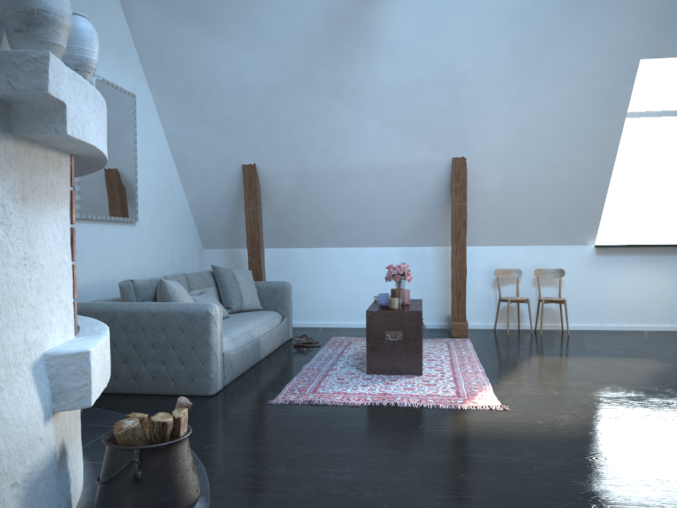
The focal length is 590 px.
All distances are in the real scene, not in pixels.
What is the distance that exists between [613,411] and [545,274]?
321 centimetres

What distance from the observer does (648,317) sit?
21.3 ft

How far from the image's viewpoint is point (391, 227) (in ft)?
21.9

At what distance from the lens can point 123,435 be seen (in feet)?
6.89

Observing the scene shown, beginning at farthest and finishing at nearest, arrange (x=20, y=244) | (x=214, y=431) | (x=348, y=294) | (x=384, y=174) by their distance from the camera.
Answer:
(x=348, y=294), (x=384, y=174), (x=214, y=431), (x=20, y=244)

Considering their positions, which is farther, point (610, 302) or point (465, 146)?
point (610, 302)

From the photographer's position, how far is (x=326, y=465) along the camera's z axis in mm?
2675

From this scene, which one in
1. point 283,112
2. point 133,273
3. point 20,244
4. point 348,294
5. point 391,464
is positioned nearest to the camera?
point 20,244

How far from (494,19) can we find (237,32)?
7.50ft

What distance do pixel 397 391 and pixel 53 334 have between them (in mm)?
2432

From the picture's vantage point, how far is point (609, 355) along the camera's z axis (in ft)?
16.8

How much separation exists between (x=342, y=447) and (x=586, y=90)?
415 centimetres

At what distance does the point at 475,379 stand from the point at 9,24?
11.8 ft

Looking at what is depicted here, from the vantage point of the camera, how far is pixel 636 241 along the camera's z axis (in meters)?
6.67

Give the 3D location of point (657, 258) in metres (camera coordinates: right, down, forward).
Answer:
(3.52, 0.05, 6.46)

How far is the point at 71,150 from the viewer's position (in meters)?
2.19

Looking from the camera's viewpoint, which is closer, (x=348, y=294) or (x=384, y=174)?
(x=384, y=174)

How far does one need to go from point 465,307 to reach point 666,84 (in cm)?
305

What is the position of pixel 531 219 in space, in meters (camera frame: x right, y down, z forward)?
(2.11, -0.37, 6.41)

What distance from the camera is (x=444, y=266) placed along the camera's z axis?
6798mm

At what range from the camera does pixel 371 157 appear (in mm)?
6080

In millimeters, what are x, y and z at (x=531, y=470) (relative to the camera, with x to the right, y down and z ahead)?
(850, 955, 2586)

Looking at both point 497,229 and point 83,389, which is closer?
point 83,389
